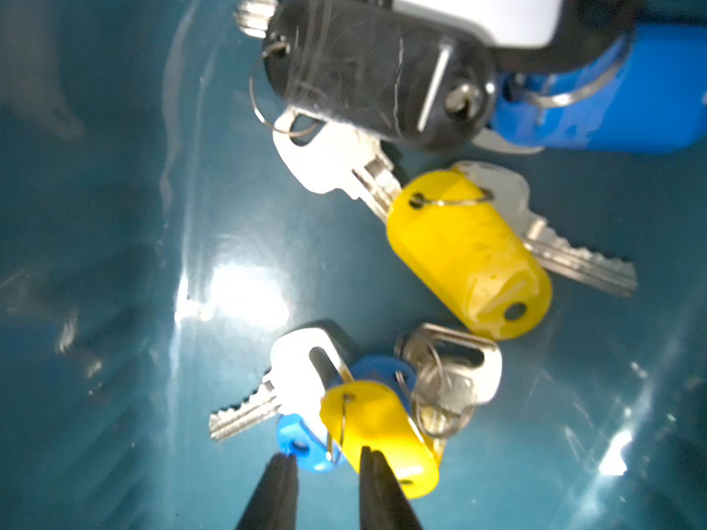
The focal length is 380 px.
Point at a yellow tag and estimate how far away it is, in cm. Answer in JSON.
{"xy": [456, 244], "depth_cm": 8.7}
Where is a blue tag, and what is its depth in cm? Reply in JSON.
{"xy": [674, 88], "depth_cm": 7.4}
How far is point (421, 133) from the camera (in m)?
0.080
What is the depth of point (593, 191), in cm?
8.7
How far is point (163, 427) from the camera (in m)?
0.121
